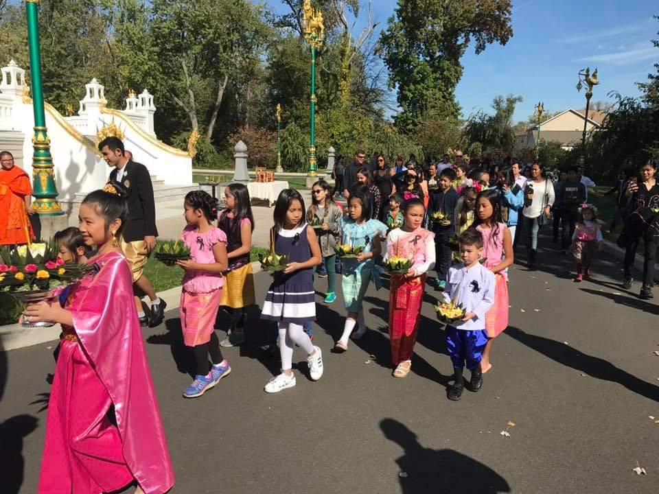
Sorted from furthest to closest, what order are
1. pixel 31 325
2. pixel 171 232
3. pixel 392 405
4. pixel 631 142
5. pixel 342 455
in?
1. pixel 631 142
2. pixel 171 232
3. pixel 392 405
4. pixel 342 455
5. pixel 31 325

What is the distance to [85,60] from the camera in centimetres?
4762

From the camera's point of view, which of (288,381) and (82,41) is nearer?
(288,381)

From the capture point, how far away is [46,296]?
97.1 inches

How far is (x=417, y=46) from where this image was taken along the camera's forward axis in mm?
46375

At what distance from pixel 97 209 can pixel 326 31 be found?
4841 cm

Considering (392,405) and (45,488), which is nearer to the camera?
(45,488)

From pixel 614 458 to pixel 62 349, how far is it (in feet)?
12.2

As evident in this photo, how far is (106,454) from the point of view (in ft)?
9.03

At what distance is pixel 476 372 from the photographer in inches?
181

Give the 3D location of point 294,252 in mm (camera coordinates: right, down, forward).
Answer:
(-319, 46, 4504)

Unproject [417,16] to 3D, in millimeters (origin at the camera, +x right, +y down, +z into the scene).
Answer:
(7885, -20749, 44938)

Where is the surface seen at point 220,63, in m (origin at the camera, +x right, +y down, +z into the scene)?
(-9.09, -15.24, 41.41)

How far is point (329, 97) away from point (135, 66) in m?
16.1

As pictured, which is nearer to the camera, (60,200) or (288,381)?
(288,381)

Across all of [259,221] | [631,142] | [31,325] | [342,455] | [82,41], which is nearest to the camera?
[31,325]

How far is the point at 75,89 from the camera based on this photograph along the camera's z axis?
45438mm

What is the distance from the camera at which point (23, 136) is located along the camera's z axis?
51.7 feet

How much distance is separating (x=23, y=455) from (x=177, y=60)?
43870mm

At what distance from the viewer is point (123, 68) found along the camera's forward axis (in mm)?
41219

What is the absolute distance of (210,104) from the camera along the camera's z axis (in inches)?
1853

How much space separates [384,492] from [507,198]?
657 centimetres

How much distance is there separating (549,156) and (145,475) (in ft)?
151
